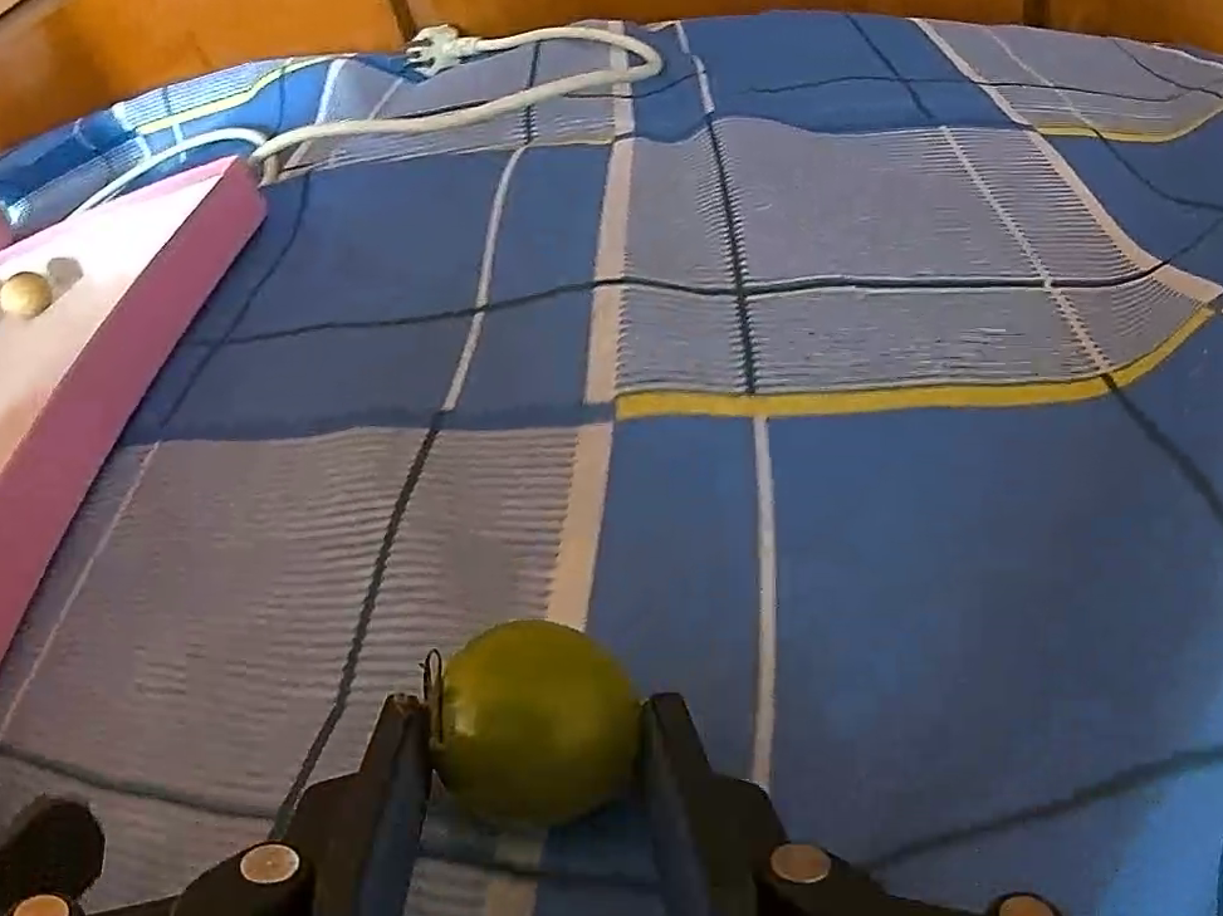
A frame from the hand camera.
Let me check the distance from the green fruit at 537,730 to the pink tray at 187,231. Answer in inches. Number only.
9.1

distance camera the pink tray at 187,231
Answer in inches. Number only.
9.8

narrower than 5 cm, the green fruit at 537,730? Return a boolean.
true

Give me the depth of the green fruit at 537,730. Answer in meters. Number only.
0.104

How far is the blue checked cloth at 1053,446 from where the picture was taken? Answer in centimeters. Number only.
14.3

